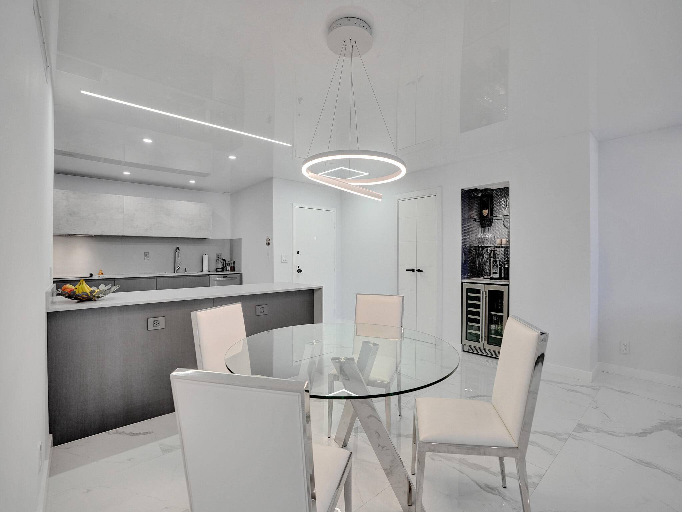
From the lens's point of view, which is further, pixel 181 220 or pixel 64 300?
pixel 181 220

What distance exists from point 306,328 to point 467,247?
9.18 feet

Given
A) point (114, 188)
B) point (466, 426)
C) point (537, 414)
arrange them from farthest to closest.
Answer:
1. point (114, 188)
2. point (537, 414)
3. point (466, 426)

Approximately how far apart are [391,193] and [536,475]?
3985mm

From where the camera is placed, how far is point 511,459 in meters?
2.08

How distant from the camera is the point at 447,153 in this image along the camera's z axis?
4031 millimetres

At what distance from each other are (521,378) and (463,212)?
125 inches

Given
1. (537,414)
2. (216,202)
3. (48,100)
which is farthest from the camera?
(216,202)

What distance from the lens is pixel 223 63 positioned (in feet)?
7.28

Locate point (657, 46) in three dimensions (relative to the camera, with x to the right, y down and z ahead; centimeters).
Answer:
(194, -128, 206)

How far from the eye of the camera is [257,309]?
3160mm

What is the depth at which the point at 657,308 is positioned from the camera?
129 inches

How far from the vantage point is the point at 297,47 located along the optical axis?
81.6 inches

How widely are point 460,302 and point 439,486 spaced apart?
278cm

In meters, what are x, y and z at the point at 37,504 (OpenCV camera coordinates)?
(-1.31, 1.07, 1.45)

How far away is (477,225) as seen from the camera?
4582 mm

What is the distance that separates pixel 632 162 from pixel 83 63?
4.82 metres

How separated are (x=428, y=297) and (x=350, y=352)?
2966mm

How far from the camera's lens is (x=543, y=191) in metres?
3.62

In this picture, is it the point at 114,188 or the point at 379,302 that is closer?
the point at 379,302

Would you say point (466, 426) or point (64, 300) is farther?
point (64, 300)

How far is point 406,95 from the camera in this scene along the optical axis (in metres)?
2.65

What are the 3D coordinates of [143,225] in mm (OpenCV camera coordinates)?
(-3190, -492, 5426)
